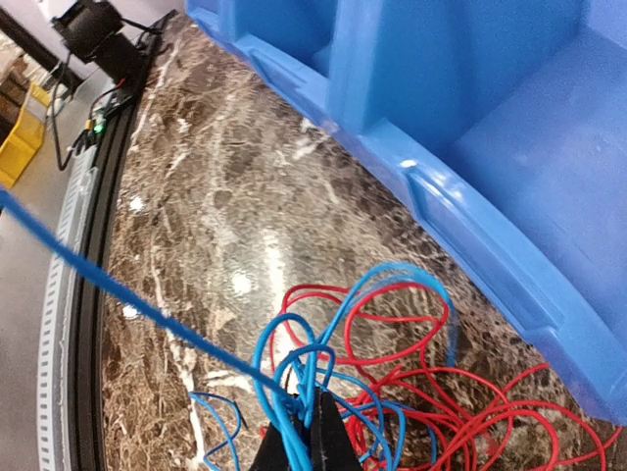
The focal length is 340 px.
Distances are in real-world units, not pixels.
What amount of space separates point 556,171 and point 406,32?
10.7 centimetres

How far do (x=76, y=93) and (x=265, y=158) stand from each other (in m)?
0.641

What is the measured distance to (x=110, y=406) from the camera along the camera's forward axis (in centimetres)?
19.8

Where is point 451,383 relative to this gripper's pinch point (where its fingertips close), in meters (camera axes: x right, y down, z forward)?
(0.064, 0.012, 0.034)

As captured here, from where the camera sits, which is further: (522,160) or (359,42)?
(522,160)

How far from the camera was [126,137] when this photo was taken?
0.344m

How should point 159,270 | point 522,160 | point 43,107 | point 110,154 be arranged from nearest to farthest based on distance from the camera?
point 522,160 < point 159,270 < point 110,154 < point 43,107

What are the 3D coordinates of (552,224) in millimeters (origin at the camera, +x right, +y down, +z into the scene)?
(119, -6, 131)

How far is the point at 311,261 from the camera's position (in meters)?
0.181

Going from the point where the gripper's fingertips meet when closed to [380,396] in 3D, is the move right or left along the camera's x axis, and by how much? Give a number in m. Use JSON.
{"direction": "right", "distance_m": 0.034}

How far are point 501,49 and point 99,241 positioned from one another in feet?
1.132

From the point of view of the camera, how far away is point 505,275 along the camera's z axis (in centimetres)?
9.3

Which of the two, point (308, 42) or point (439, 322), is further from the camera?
point (308, 42)

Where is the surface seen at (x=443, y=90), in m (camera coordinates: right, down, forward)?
(0.063, -0.066, 0.135)

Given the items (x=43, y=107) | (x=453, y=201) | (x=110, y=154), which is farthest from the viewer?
(x=43, y=107)

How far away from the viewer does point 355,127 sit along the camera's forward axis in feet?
0.427

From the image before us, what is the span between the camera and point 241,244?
0.206 m

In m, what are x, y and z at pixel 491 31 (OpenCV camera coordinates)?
(0.088, -0.096, 0.121)

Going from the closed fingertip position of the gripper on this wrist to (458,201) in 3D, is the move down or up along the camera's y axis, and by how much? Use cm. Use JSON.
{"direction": "up", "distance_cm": 6.3}

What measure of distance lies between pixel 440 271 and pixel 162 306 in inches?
6.95

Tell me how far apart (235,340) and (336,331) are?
0.059 meters

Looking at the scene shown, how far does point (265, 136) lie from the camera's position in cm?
23.8

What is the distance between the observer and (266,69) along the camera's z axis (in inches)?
7.92

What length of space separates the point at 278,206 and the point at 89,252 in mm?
211

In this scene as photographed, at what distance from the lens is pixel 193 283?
209mm

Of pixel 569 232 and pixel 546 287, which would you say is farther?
pixel 569 232

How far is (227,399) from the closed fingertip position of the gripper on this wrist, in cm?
9.2
